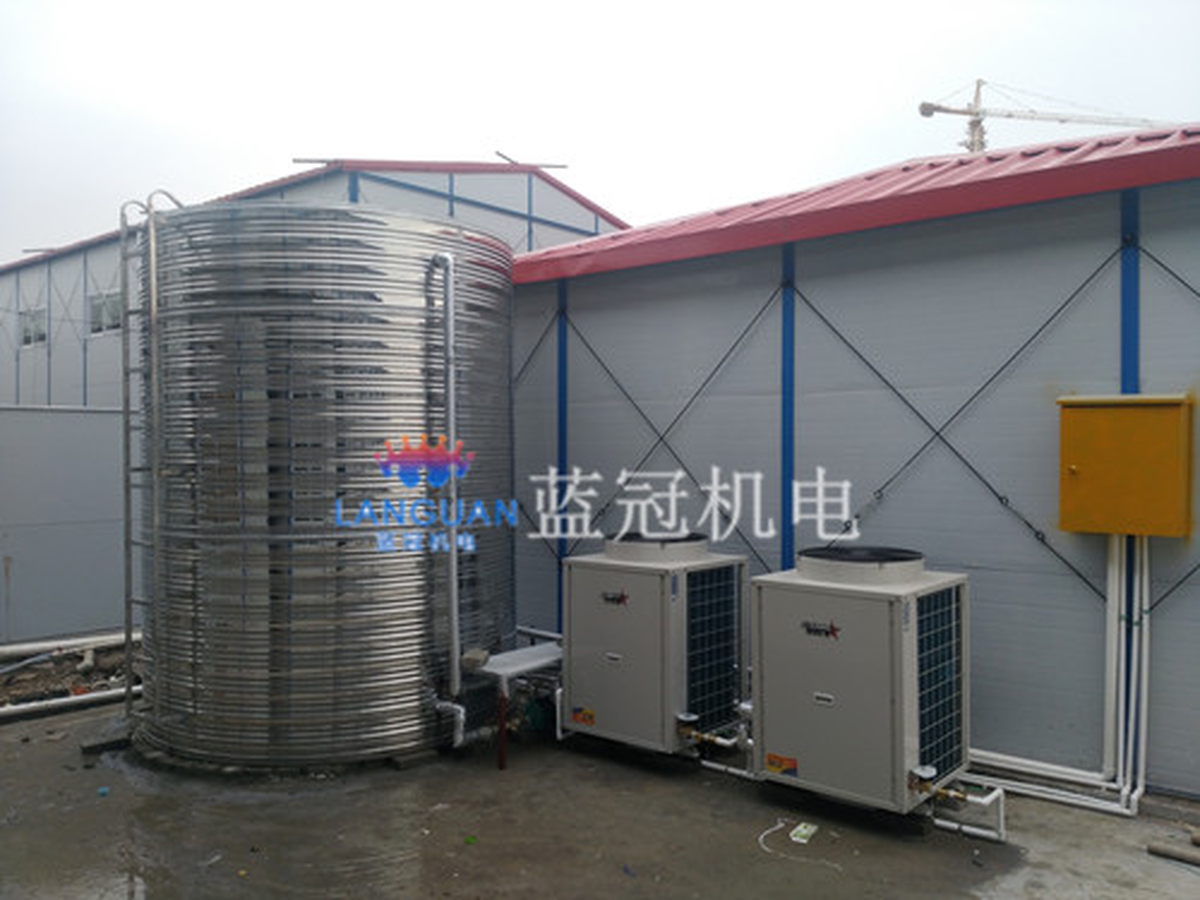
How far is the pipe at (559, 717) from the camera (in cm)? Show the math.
Endpoints: (558, 686), (560, 742)
Physical span ≈ 30.9 cm
Span in pixels = √((560 - 558)² + (742 - 686)²) = 56 px
Focal length ≈ 970 px
Depth = focal length × physical span / span in pixels = 970 × 30.9 / 56 = 535.2 cm
